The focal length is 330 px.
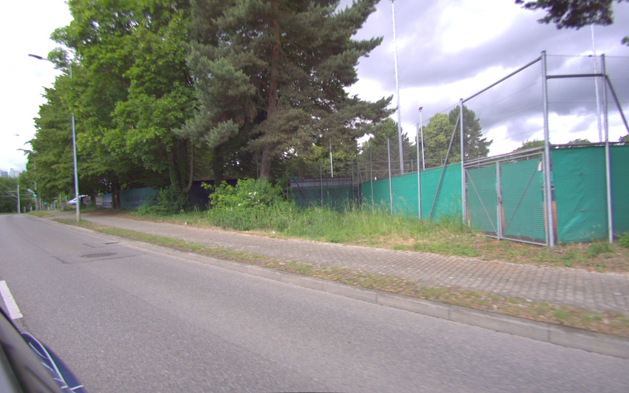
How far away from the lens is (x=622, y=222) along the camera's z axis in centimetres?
701

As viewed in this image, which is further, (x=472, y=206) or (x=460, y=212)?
(x=460, y=212)

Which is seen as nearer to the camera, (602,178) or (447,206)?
(602,178)

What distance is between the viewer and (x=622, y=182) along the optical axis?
23.1 ft

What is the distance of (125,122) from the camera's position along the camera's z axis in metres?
16.8

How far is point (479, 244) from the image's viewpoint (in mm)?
7828

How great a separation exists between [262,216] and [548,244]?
29.4ft

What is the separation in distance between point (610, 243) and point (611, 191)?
116 centimetres

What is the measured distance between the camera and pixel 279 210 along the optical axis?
13.2 metres

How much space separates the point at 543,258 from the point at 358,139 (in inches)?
414

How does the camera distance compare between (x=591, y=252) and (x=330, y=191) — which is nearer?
(x=591, y=252)

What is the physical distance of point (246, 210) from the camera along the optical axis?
13536 mm

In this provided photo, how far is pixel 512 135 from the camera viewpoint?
778cm

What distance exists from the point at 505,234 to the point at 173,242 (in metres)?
9.66

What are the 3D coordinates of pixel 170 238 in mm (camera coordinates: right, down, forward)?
(-4602, 1387, 10838)

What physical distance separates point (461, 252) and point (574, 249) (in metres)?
1.89

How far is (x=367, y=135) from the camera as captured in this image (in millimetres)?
15163

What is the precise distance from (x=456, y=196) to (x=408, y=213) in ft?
12.0

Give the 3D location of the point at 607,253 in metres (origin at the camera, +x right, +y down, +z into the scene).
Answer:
(5.33, 1.01, 5.85)

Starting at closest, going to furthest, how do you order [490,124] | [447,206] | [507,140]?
[507,140] < [490,124] < [447,206]

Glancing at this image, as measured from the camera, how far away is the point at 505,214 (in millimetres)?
8116

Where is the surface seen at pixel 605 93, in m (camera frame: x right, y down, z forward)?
(6.20, -2.07, 6.85)

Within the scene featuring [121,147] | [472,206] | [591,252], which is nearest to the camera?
[591,252]
